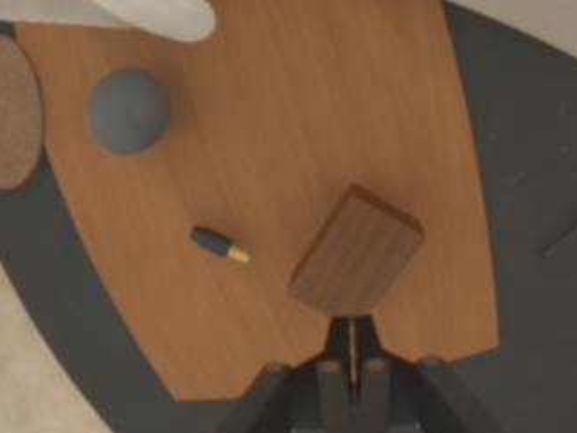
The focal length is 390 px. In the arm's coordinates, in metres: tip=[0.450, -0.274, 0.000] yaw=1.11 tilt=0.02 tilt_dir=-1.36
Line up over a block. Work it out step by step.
Block: at (355, 256)
Spot straight below the gripper: (351, 268)
Error right in the image ≈ 0.001 m
Error up in the image ≈ 0.006 m
Image right, in the arm's axes = (cos(yaw), sin(yaw)) = (cos(1.11), sin(1.11)) = (0.445, 0.896)
Image up, in the arm's axes = (-sin(yaw), cos(yaw)) = (-0.896, 0.445)
Move = error right × image right + error up × image up = 0.001 × (0.445, 0.896) + 0.006 × (-0.896, 0.445) = (-0.005, 0.004) m
Target = tip + move = (0.450, -0.274) + (-0.005, 0.004) = (0.445, -0.270) m
Distance to move = √((-0.005)² + 0.004²) = 0.006 m
Lined up to begin with (within 0.02 m)? 0.006 < 0.02, so yes
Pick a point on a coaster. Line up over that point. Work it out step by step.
Coaster: at (0, 110)
Spot straight below the gripper: (351, 268)
Error right in the image ≈ -0.207 m
Error up in the image ≈ 0.089 m
Image right, in the arm's axes = (cos(yaw), sin(yaw)) = (cos(1.11), sin(1.11)) = (0.445, 0.896)
Image up, in the arm's axes = (-sin(yaw), cos(yaw)) = (-0.896, 0.445)
Move = error right × image right + error up × image up = -0.207 × (0.445, 0.896) + 0.089 × (-0.896, 0.445) = (-0.172, -0.146) m
Target = tip + move = (0.450, -0.274) + (-0.172, -0.146) = (0.278, -0.420) m
Distance to move = √((-0.172)² + (-0.146)²) = 0.226 m
Lined up to begin with (within 0.02 m)? 0.226 ≥ 0.02, so no
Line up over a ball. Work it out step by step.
Ball: at (128, 110)
Spot straight below the gripper: (351, 268)
Error right in the image ≈ -0.085 m
Error up in the image ≈ 0.079 m
Image right, in the arm's axes = (cos(yaw), sin(yaw)) = (cos(1.11), sin(1.11)) = (0.445, 0.896)
Image up, in the arm's axes = (-sin(yaw), cos(yaw)) = (-0.896, 0.445)
Move = error right × image right + error up × image up = -0.085 × (0.445, 0.896) + 0.079 × (-0.896, 0.445) = (-0.109, -0.041) m
Target = tip + move = (0.450, -0.274) + (-0.109, -0.041) = (0.341, -0.315) m
Distance to move = √((-0.109)² + (-0.041)²) = 0.116 m
Lined up to begin with (within 0.02 m)? 0.116 ≥ 0.02, so no
